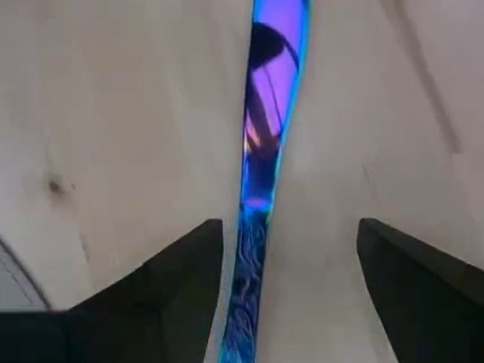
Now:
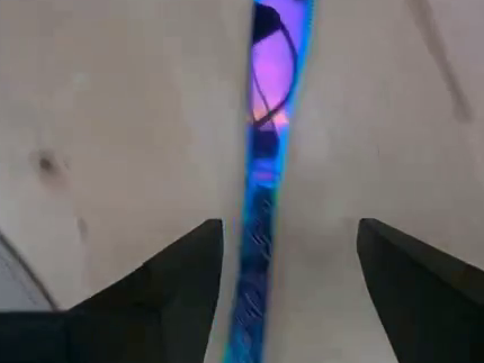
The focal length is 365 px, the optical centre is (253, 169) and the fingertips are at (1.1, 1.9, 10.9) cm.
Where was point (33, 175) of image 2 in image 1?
[42, 196]
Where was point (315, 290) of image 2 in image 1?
[307, 298]
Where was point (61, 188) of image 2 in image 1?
[68, 209]
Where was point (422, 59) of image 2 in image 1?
[411, 84]
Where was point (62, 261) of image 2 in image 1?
[62, 270]
